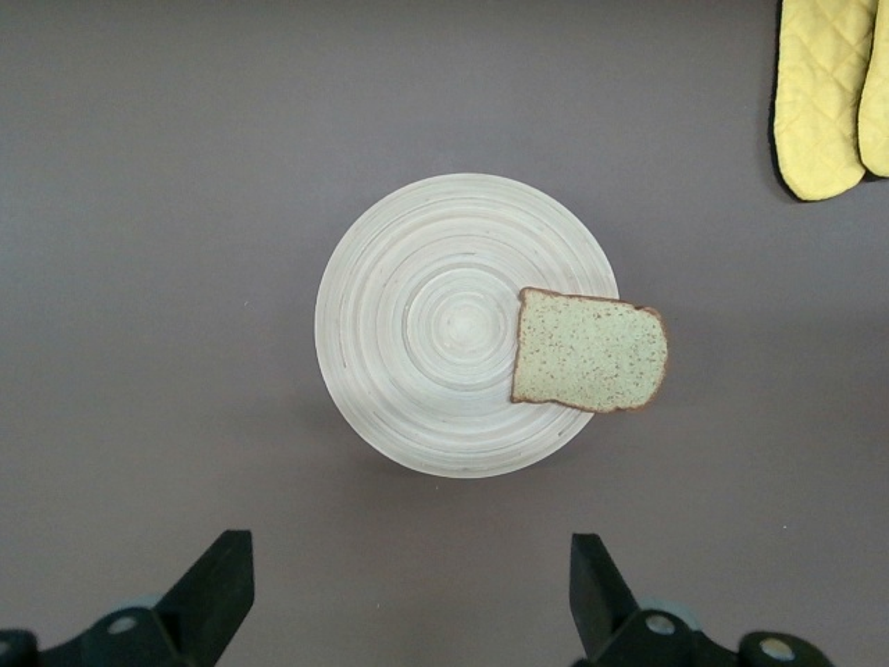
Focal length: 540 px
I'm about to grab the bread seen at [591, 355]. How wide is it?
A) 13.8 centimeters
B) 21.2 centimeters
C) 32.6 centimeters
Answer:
A
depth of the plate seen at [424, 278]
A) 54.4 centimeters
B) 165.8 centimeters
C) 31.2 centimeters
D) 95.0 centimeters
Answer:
A
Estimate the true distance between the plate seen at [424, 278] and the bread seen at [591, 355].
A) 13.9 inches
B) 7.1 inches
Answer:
B
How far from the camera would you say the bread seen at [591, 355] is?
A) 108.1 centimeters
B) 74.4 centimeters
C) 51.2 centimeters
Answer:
C
